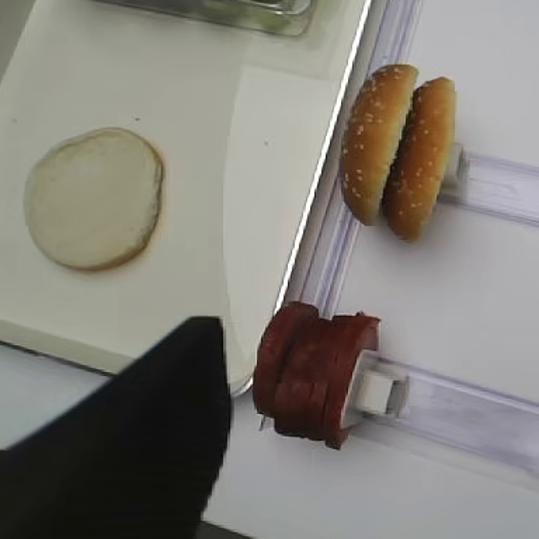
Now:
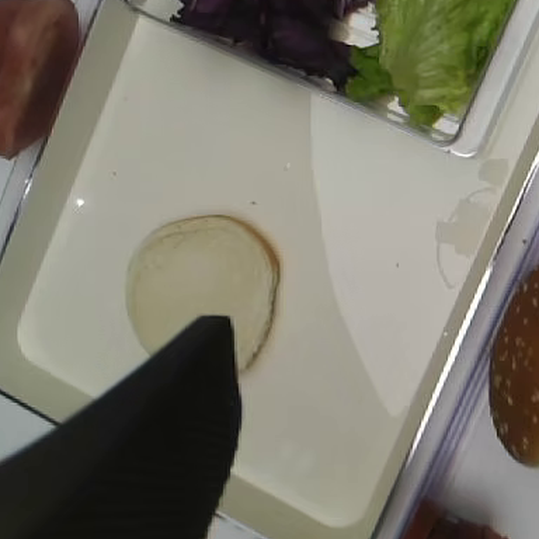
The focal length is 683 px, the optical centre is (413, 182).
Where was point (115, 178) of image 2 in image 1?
[15, 125]
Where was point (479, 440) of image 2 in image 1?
[352, 271]
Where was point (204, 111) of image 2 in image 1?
[92, 57]
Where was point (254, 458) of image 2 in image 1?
[150, 339]
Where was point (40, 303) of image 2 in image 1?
out of view
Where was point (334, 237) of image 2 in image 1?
[209, 132]
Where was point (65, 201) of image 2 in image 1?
out of view
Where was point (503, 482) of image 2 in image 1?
[378, 303]
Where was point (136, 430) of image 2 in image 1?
on the gripper
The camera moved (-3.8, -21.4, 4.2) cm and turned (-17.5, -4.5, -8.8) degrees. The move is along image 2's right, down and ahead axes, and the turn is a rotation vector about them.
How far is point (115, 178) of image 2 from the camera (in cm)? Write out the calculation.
Match in image 1: (15, 125)
Lens distortion: small
Without the rotation = (15, 125) rotated by (17.5, 4.5, 8.8) degrees = (83, -151)
Shift in y = -151 - 178 = -329 px
Pixels from centre = -151 - 182 = -333 px
Depth = (focal length * move down - pixels from centre * move ahead) / shift = (683 * (-21.4) - (-333) * 4.2) / (-329) = (-14616.2 - (-1398.6)) / (-329) = -13217.6 / (-329) = 40.2 cm
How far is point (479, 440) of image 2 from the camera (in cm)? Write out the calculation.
Match in image 1: (352, 271)
Lens distortion: small
Without the rotation = (352, 271) rotated by (17.5, 4.5, 8.8) degrees = (409, 55)
Shift in y = 55 - 440 = -385 px
Pixels from centre = 55 - 182 = -127 px
Depth = (focal length * move down - pixels from centre * move ahead) / shift = (683 * (-21.4) - (-127) * 4.2) / (-385) = (-14616.2 - (-533.4)) / (-385) = -14082.8 / (-385) = 36.6 cm
